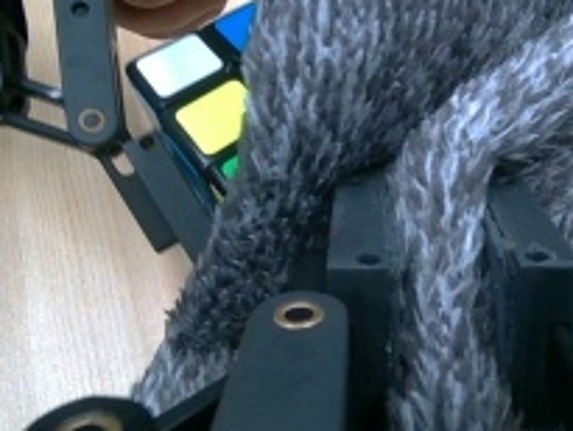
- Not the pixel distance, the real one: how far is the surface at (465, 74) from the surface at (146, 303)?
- Roughly 17.3 cm.
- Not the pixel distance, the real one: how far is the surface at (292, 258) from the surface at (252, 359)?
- Roughly 3.2 cm.
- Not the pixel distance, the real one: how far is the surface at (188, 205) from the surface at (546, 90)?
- Roughly 7.4 cm.
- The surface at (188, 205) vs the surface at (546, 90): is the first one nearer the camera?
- No.
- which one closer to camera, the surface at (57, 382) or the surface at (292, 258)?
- The surface at (292, 258).
